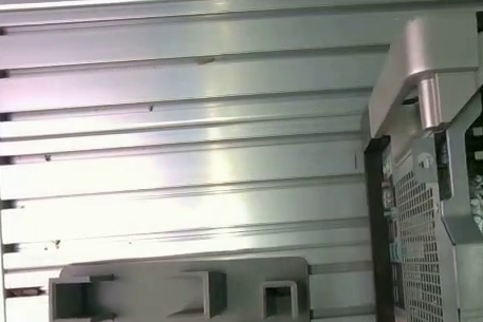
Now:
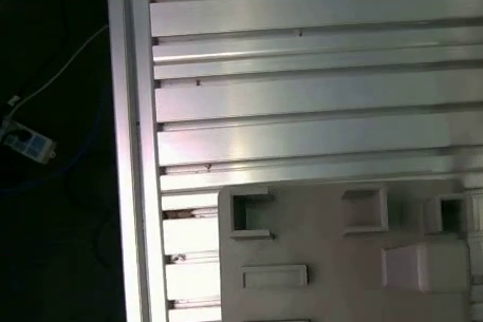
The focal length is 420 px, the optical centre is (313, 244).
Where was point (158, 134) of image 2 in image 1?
[2, 212]
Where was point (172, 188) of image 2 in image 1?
[17, 266]
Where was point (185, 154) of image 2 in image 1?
[32, 232]
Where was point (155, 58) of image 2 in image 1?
[1, 135]
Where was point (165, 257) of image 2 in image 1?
out of view
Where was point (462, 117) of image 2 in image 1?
[310, 193]
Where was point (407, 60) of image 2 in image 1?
[255, 135]
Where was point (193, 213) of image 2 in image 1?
[42, 290]
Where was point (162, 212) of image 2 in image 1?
[6, 290]
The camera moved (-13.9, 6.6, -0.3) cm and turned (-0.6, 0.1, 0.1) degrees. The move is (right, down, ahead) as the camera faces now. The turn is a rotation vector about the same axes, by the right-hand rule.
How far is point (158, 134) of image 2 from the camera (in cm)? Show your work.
Same point in image 1: (2, 212)
Lens distortion: too large to triangulate
Depth ≈ 37.2 cm
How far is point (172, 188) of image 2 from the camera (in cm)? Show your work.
Same point in image 1: (17, 266)
Lens distortion: small
With the camera's turn undone = (17, 266) rotated by (0.6, -0.1, -0.1) degrees = (16, 262)
Shift in x = 16 − 172 = -156 px
Pixels from centre = 16 − 313 = -297 px
Depth = (focal length × move right − pixels from centre × move ahead) ÷ shift = (420 × (-13.9) − (-297) × (-0.3)) ÷ (-156) = (-5838 − 89.1) ÷ (-156) = -5927.1 ÷ (-156) = 38.0 cm
